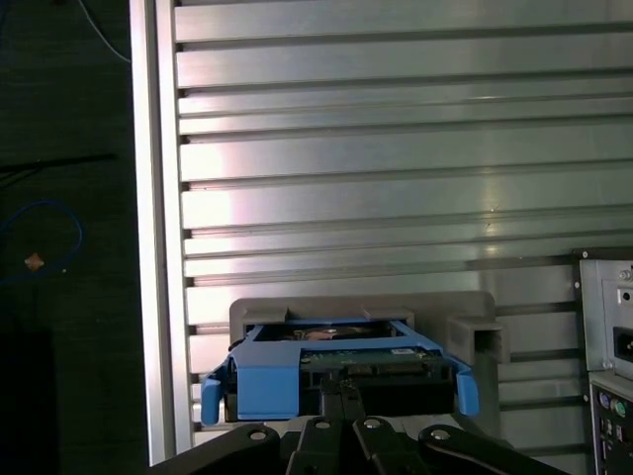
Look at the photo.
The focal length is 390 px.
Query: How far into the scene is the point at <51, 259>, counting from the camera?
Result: 1121 millimeters
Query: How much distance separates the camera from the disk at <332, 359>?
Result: 183 millimeters
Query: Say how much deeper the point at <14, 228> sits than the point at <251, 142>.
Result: 797 millimeters
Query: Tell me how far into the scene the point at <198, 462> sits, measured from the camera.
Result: 91 millimeters
